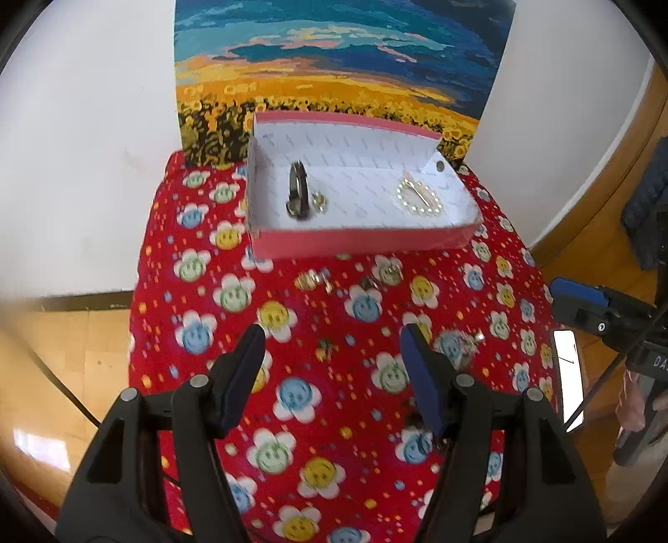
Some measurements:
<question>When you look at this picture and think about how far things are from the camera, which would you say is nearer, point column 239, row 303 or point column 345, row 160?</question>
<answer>Point column 239, row 303.</answer>
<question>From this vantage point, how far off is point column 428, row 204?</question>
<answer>About 337 millimeters.</answer>
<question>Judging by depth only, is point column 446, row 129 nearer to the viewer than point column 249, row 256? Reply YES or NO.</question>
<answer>NO.</answer>
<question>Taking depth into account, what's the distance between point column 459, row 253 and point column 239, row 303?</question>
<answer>About 272 millimeters.</answer>
